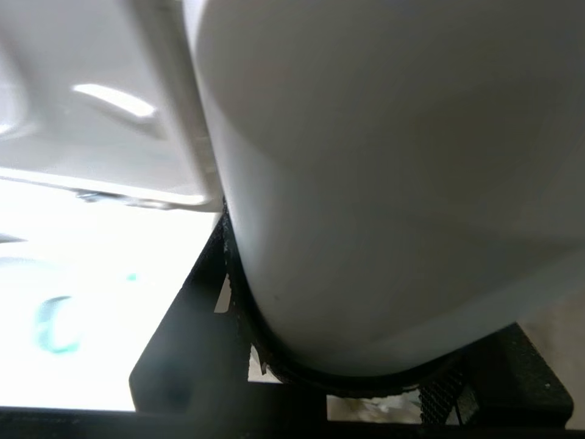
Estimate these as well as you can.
Estimate the camera's range to the spot at (95, 105). Answer: Approximately 26.1 cm.
Which one is farther, camera-wise: the spot at (20, 96) or the spot at (169, 166)? Answer: The spot at (169, 166).
At what distance from the camera does the spot at (156, 41) appear? Answer: Approximately 22.2 cm.
For this image, determine the depth of the spot at (102, 325). Answer: Approximately 51.3 cm.
how much farther is the spot at (109, 238) compared to the spot at (91, 108) Answer: Approximately 15.1 cm.
Determine the distance from the spot at (91, 108) to the spot at (102, 325). Answer: Approximately 34.7 cm.
